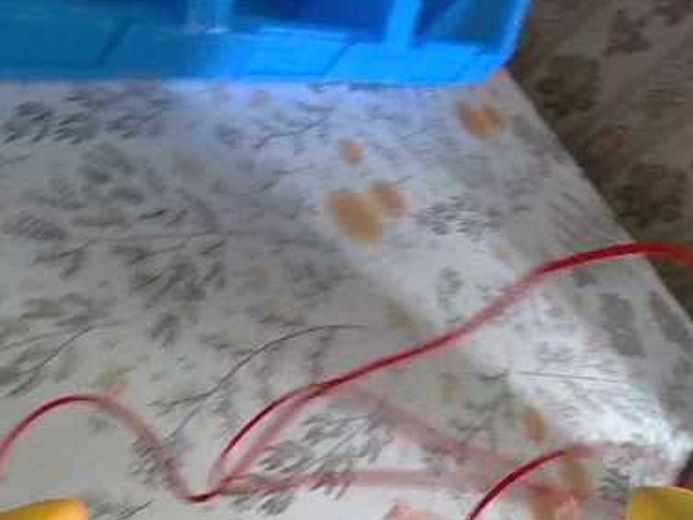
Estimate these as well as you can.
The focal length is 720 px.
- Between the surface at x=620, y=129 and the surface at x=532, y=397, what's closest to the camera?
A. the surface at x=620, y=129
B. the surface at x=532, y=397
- B
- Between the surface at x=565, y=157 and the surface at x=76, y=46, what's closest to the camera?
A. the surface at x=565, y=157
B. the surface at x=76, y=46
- B
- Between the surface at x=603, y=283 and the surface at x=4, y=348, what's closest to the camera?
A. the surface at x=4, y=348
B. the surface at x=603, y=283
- A
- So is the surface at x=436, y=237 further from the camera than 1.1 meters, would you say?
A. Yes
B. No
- B
